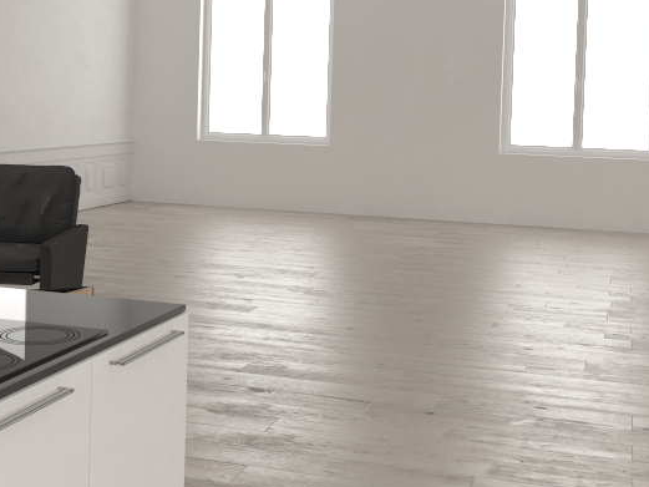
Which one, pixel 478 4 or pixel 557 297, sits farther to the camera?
pixel 478 4

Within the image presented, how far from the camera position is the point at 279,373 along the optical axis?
5.89 meters

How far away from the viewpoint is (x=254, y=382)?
18.6ft

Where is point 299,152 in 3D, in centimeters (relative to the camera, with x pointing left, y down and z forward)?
(31, -112, 1355)

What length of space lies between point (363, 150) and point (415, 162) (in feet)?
2.15

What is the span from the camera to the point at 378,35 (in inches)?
516

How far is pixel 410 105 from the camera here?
13.1 metres

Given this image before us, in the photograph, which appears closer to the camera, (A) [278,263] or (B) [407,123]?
(A) [278,263]

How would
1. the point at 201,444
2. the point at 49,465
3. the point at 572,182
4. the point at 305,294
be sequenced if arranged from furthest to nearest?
the point at 572,182, the point at 305,294, the point at 201,444, the point at 49,465

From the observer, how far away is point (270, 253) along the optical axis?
33.0 feet

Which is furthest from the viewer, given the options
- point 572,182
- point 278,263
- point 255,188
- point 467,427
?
point 255,188

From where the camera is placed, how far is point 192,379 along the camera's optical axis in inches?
224

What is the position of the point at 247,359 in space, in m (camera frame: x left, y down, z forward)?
(0.43, 0.63, 6.15)

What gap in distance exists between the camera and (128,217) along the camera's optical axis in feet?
40.7

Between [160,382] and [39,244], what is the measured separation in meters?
3.99

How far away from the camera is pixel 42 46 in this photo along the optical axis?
11.7 meters

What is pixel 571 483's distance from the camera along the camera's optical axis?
4407mm

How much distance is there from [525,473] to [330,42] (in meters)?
9.56

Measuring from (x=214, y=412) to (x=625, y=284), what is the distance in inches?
194

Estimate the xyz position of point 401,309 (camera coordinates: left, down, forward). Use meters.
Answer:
(-0.53, 0.45, 7.70)

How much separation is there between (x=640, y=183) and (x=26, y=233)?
25.9 feet

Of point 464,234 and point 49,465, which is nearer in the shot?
point 49,465

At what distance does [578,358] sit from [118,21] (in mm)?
8740
